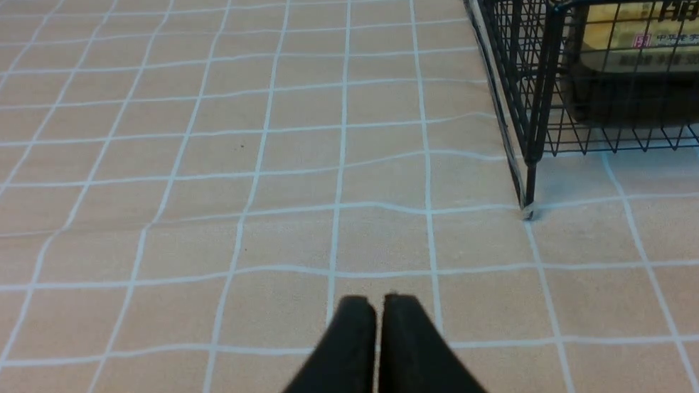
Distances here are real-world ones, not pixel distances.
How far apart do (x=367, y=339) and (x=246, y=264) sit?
22.1 centimetres

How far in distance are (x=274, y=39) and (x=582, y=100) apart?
0.240 meters

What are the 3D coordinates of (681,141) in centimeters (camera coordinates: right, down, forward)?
(18.2, -3.0, 34.9)

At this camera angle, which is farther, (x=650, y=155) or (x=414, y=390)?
(x=650, y=155)

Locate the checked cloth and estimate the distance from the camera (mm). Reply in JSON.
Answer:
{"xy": [119, 168], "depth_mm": 370}

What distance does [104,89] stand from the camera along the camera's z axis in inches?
17.01

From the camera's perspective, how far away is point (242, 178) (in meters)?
0.356

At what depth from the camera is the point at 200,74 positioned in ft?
1.442

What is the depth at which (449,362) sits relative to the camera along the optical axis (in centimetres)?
9.0

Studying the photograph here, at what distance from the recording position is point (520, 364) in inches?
10.18

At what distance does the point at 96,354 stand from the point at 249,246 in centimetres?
8.2

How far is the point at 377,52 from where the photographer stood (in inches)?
17.53

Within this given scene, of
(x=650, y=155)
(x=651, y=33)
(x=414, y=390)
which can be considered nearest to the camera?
(x=414, y=390)

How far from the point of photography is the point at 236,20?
0.493 meters

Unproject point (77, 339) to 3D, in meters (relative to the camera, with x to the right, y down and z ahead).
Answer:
(-0.118, 0.062, 0.284)

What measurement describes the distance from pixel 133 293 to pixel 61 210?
80 millimetres

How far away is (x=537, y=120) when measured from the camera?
28.5 cm

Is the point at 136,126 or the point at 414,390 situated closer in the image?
the point at 414,390
